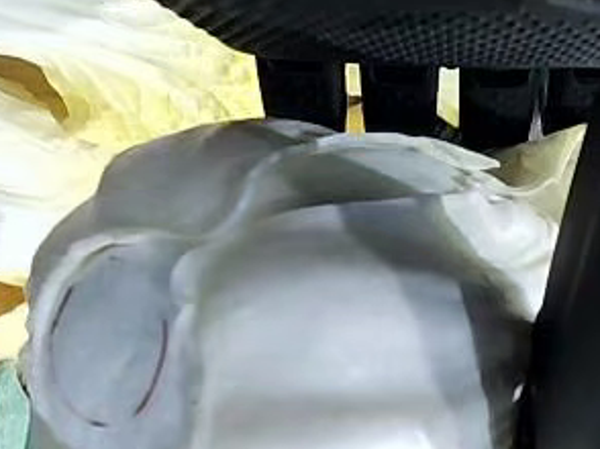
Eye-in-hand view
Q1. Out of the spot at 311,223 and the spot at 103,188, which is closer in?
a) the spot at 103,188
b) the spot at 311,223
A1. b) the spot at 311,223

Q2. Give the depth of the spot at 307,394 relative to the camera.
a) 0.03 meters
b) 0.04 meters
c) 0.10 meters
d) 0.06 meters
A2. d) 0.06 meters

Q3. What distance separates the spot at 101,425 from the spot at 331,229?
a) 0.05 meters
b) 0.02 meters
c) 0.03 meters
A3. c) 0.03 meters

Q4. Does the spot at 264,378 fall at a range of less than 0.04 meters from the camera?
a) Yes
b) No
A4. b) No

Q5. Depth reading at the spot at 331,229?
a) 0.11 meters
b) 0.07 meters
c) 0.18 meters
A5. b) 0.07 meters

Q6. Depth of the spot at 101,425 from the viewer?
a) 0.13 meters
b) 0.07 meters
c) 0.04 meters
A6. b) 0.07 meters

Q7. Need depth of the spot at 37,319 from the camera.
a) 0.06 meters
b) 0.08 meters
A7. b) 0.08 meters

Q8. Q: distance between the spot at 264,378 and the spot at 103,188?
a) 0.04 meters
b) 0.06 meters
A8. a) 0.04 meters

